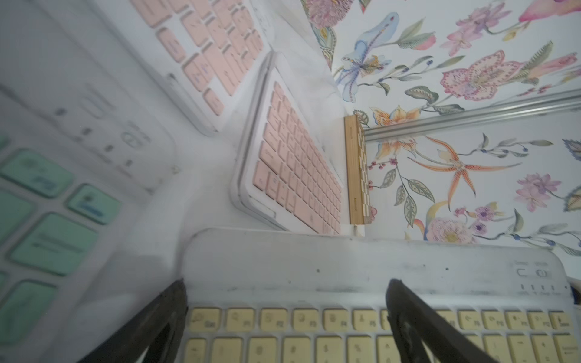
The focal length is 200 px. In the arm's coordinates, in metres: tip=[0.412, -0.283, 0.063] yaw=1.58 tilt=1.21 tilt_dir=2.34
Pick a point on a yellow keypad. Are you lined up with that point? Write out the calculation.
Yellow keypad: at (273, 316)
Spot straight below the gripper: (210, 279)
Error right in the image ≈ 0.005 m
Error up in the image ≈ -0.013 m
Image right, in the arm's axes = (cos(yaw), sin(yaw)) = (cos(1.58), sin(1.58)) = (-0.009, 1.000)
Image up, in the arm's axes = (-sin(yaw), cos(yaw)) = (-1.000, -0.009)
Move = error right · image right + error up · image up = 0.005 · (-0.009, 1.000) + (-0.013) · (-1.000, -0.009) = (0.013, 0.005) m
New position = tip + move = (0.412, -0.283) + (0.013, 0.005) = (0.425, -0.278) m
Length of the move = √(0.013² + 0.005²) = 0.014 m
Lined up (within 0.02 m)? 0.014 < 0.02, so yes
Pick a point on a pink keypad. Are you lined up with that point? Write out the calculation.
Pink keypad: at (166, 37)
Spot straight below the gripper: (210, 279)
Error right in the image ≈ -0.045 m
Error up in the image ≈ 0.115 m
Image right, in the arm's axes = (cos(yaw), sin(yaw)) = (cos(1.58), sin(1.58)) = (-0.009, 1.000)
Image up, in the arm's axes = (-sin(yaw), cos(yaw)) = (-1.000, -0.009)
Move = error right · image right + error up · image up = -0.045 · (-0.009, 1.000) + 0.115 · (-1.000, -0.009) = (-0.115, -0.046) m
New position = tip + move = (0.412, -0.283) + (-0.115, -0.046) = (0.297, -0.329) m
Length of the move = √((-0.115)² + (-0.046)²) = 0.124 m
Lined up (within 0.02 m)? 0.124 ≥ 0.02, so no
